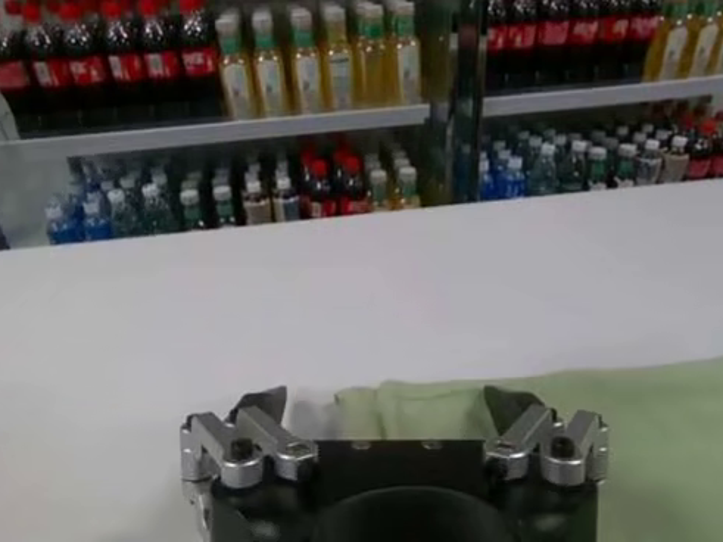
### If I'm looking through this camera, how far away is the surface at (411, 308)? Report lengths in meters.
0.293

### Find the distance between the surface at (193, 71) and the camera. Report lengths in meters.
0.978

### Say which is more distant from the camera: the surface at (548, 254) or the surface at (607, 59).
surface at (607, 59)

